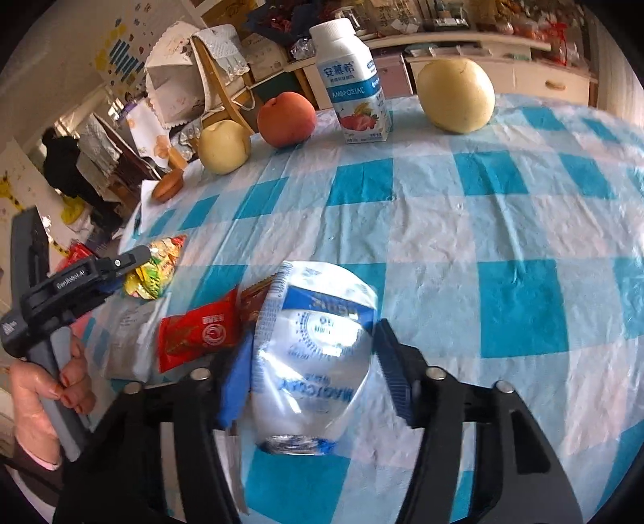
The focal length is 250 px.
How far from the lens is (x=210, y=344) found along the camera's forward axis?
0.145 metres

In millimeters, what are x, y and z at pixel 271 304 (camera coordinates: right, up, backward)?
(-21, -18, -109)

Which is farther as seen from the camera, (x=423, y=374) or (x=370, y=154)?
(x=370, y=154)

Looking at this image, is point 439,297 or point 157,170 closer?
point 439,297

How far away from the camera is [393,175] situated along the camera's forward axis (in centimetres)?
19.1

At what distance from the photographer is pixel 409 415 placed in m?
0.064

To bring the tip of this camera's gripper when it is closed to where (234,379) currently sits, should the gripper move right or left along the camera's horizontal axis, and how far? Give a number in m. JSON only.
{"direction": "left", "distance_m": 0.030}

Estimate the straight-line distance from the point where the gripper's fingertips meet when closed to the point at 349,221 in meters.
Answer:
0.088

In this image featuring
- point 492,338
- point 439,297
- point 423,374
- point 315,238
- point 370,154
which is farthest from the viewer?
point 370,154

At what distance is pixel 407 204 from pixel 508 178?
90mm

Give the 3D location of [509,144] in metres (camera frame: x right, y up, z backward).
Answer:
(0.178, 0.111, -0.158)

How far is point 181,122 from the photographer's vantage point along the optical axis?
3.880ft

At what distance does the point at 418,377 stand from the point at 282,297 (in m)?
0.067

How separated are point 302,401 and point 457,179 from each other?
0.595 ft

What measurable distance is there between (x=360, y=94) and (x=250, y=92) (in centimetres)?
147.8

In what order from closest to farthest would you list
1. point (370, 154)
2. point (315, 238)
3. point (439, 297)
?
point (439, 297) < point (315, 238) < point (370, 154)

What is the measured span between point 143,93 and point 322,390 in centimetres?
186.7

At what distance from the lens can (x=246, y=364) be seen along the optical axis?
0.295ft

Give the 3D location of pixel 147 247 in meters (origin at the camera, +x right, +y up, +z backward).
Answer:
(-0.183, 0.017, -0.219)

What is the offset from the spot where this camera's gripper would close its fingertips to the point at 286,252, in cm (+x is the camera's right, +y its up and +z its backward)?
(-2.5, 4.5, -6.0)

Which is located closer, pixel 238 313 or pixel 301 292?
pixel 301 292

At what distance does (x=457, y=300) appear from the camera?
0.117 meters

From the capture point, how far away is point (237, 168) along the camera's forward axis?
327mm

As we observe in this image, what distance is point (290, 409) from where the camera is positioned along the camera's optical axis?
0.090 metres

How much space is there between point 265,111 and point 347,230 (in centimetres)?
21.1

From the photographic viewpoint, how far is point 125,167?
1091 mm

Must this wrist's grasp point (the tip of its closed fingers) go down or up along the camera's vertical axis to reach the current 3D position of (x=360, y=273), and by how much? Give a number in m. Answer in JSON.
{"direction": "up", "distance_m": 0.030}
